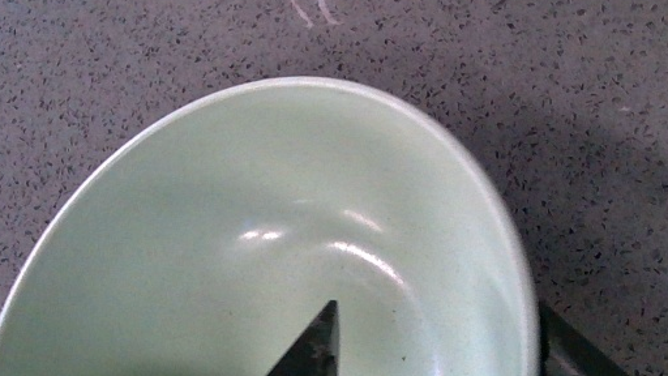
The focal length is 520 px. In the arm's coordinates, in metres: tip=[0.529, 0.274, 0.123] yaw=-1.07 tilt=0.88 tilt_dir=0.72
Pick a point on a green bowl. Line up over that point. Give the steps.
Green bowl: at (281, 197)
Spot straight below the gripper: (450, 332)
Error right in the picture ~ -0.049 m
Error up in the picture ~ 0.038 m
Picture right, in the arm's axes = (cos(yaw), sin(yaw)) = (cos(-1.07), sin(-1.07)) = (0.480, -0.877)
Picture up, in the arm's axes = (-sin(yaw), cos(yaw)) = (0.877, 0.480)
Move = error right * picture right + error up * picture up = -0.049 * (0.480, -0.877) + 0.038 * (0.877, 0.480) = (0.010, 0.061) m
New position = tip + move = (0.529, 0.274) + (0.010, 0.061) = (0.539, 0.335) m
Length of the move = sqrt(0.010**2 + 0.061**2) = 0.062 m
Already lined up (within 0.02 m)? 0.062 >= 0.02, so no
